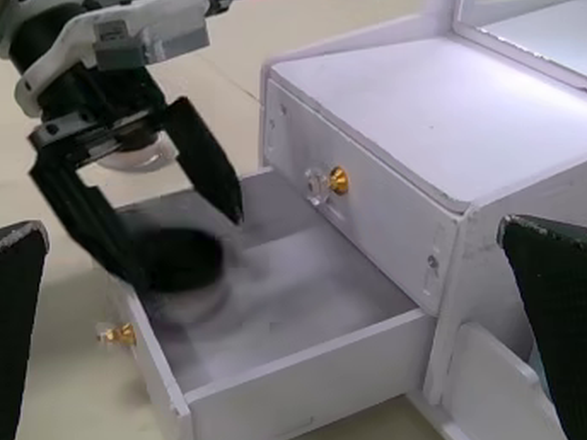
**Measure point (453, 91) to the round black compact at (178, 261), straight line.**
About 16.0cm, straight-line.

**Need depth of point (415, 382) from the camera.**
The camera is 30.8cm from point (415, 382).

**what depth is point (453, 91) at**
Close to 33.0cm.

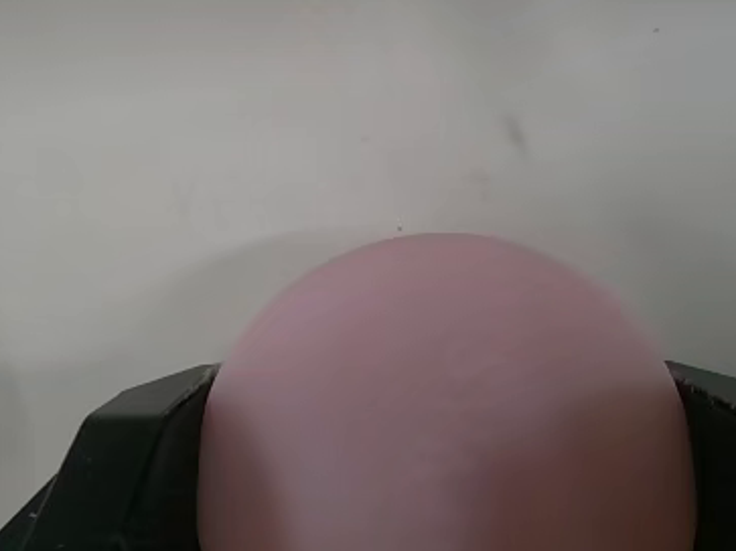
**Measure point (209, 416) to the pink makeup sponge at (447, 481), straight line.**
About 2.7cm, straight-line.

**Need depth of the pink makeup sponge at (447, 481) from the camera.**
The camera is 7.8cm from the pink makeup sponge at (447, 481).

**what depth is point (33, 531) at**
Close to 6.4cm.

